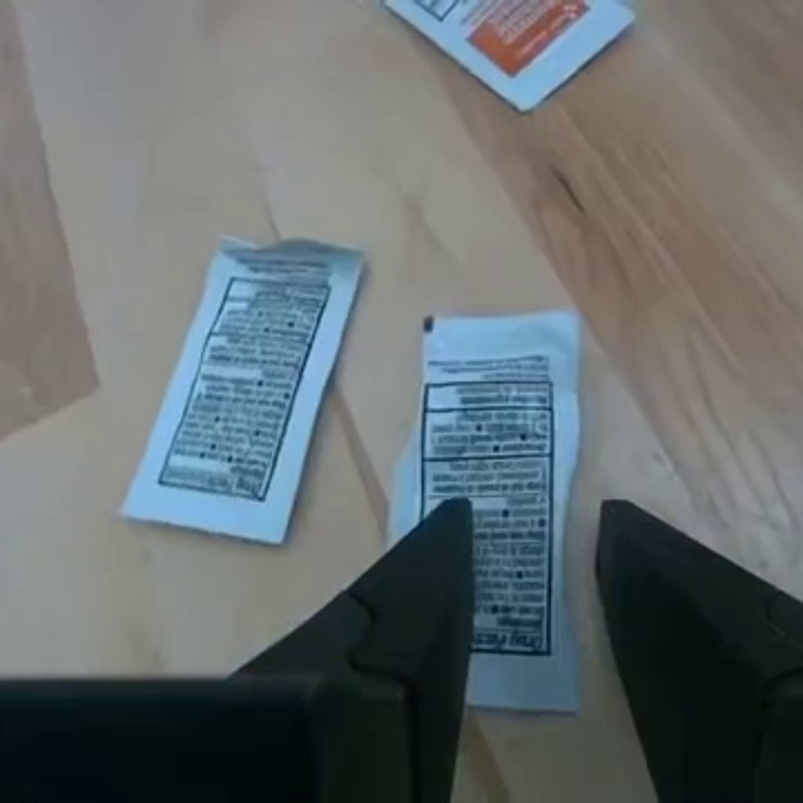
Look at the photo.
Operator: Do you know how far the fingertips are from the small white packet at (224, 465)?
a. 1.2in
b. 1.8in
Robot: b
